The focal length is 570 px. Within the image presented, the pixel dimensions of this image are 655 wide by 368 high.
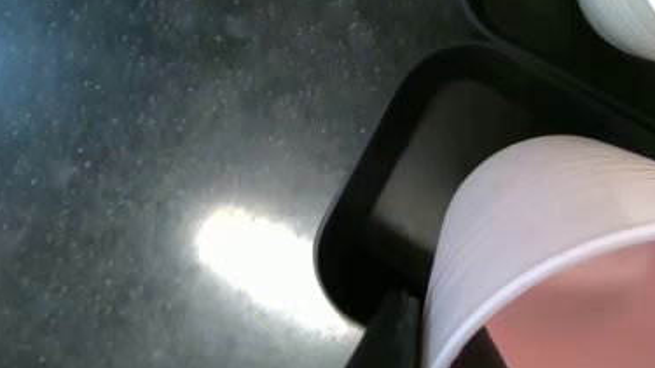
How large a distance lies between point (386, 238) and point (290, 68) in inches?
2.63

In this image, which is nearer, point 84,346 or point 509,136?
point 509,136

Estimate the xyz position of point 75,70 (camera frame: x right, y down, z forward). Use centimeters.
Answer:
(-8.8, -4.1, 21.1)

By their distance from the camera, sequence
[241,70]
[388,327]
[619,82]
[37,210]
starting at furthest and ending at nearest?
[37,210]
[241,70]
[619,82]
[388,327]

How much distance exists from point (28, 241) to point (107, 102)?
0.200 feet

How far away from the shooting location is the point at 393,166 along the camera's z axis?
0.188 meters

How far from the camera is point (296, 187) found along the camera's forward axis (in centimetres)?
20.2

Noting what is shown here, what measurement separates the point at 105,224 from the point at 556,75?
165mm

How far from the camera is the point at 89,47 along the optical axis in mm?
209

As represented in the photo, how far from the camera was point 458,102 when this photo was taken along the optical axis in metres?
0.184

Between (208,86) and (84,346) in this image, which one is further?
(84,346)

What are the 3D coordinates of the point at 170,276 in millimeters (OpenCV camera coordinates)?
(-56, 33, 215)

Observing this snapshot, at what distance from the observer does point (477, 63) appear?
17.2 centimetres

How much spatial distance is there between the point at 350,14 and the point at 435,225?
77 millimetres

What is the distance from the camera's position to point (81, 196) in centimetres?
21.7

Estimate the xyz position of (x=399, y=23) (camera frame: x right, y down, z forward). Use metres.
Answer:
(0.025, -0.054, 0.187)

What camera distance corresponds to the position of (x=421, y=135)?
189 mm

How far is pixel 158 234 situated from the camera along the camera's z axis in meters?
0.214

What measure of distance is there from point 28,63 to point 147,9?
0.049 metres

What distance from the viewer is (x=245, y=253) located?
0.209 m

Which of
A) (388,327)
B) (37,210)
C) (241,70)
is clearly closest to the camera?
(388,327)

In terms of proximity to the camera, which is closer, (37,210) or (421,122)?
(421,122)

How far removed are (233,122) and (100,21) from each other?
0.059 m
